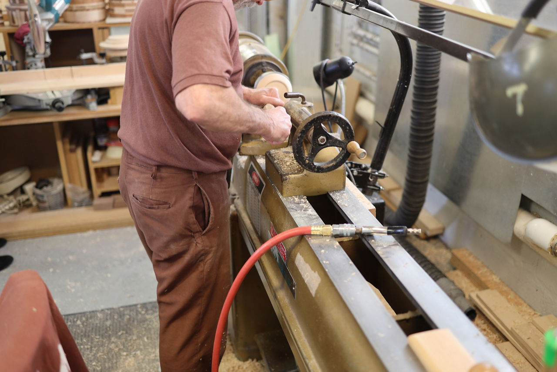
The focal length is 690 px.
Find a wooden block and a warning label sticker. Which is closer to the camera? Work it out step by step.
Wooden block: at (488, 280), depth ≈ 223.7 cm
Warning label sticker: at (254, 193), depth ≈ 173.9 cm
Comparison: 173.9 < 223.7
Closer: warning label sticker
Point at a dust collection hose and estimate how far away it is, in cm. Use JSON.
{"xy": [421, 121], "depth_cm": 206.9}
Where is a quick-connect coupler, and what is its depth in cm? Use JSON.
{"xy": [360, 230], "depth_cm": 137.6}
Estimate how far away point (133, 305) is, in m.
2.285
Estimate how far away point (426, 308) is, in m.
1.228
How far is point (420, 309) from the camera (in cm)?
123.2
